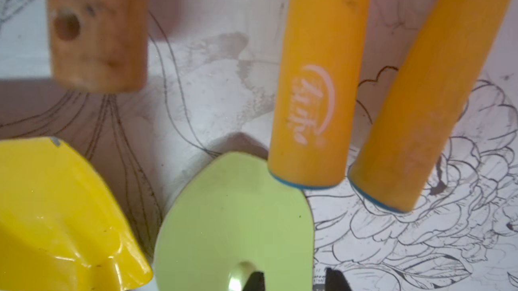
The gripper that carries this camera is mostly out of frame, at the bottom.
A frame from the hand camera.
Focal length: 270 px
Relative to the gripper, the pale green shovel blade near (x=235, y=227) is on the left.
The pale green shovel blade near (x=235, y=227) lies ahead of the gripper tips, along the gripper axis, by 30 millimetres.
